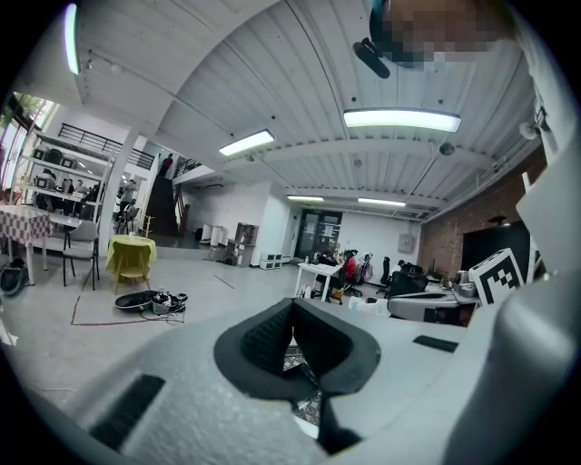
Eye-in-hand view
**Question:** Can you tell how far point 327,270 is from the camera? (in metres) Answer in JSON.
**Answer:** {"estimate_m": 2.304}

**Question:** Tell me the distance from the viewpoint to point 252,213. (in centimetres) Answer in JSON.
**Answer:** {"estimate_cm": 435.6}

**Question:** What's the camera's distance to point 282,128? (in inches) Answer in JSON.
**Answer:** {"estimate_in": 76.7}

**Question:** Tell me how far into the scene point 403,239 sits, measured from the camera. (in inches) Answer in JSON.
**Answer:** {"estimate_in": 160.3}

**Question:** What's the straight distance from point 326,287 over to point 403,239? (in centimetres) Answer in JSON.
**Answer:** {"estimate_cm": 404.1}

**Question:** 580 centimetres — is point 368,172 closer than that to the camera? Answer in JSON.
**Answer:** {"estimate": true}

